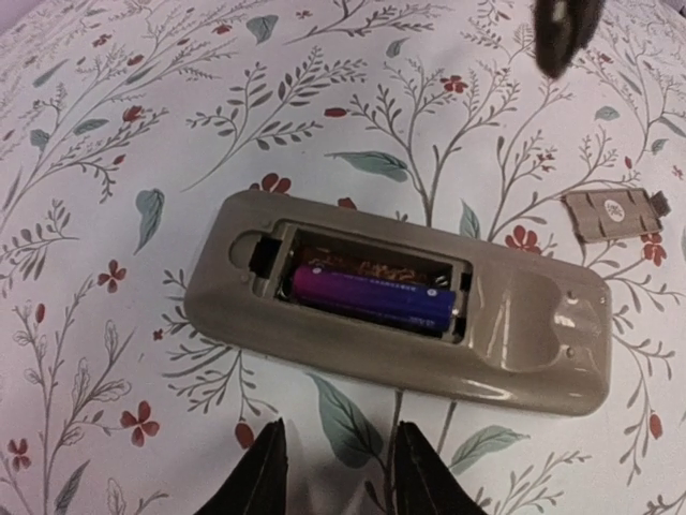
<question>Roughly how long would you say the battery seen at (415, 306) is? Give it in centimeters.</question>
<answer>4.2 centimeters.</answer>
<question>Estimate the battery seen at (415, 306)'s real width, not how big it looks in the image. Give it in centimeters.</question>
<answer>1.0 centimeters.</answer>
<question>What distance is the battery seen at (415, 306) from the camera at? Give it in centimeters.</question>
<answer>8.8 centimeters.</answer>
